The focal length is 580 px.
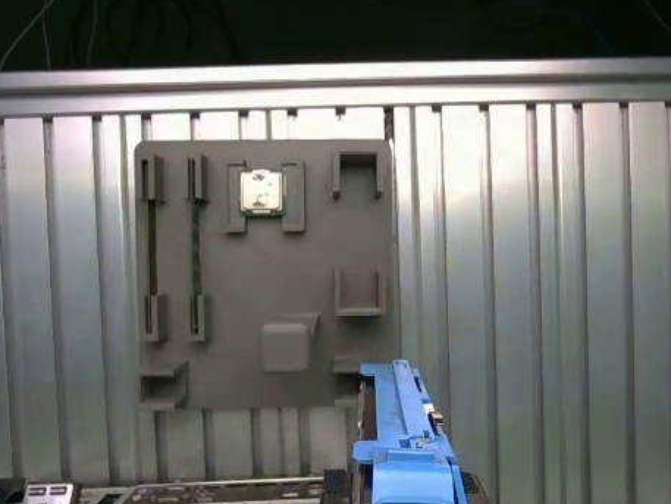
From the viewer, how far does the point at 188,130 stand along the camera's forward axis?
0.483 metres

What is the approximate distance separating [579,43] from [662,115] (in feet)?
3.128

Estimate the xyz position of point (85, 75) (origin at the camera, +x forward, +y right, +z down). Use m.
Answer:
(0.485, -0.201, -0.142)

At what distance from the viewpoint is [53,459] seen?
1.581 feet

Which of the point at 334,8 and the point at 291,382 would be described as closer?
the point at 291,382

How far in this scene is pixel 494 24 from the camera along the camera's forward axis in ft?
4.316

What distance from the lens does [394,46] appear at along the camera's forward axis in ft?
4.304

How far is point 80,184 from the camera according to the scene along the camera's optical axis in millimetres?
486

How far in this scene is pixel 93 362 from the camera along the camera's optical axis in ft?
1.585

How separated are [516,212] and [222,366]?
0.895 feet

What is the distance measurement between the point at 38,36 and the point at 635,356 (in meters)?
1.347

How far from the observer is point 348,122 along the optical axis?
19.02 inches

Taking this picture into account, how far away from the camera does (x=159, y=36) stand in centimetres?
131.1

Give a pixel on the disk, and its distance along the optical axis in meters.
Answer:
[404,470], 0.125 meters

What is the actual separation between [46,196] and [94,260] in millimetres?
65

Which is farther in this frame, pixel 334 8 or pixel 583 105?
pixel 334 8

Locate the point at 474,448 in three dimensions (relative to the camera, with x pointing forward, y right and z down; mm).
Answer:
(475, 117, 165)
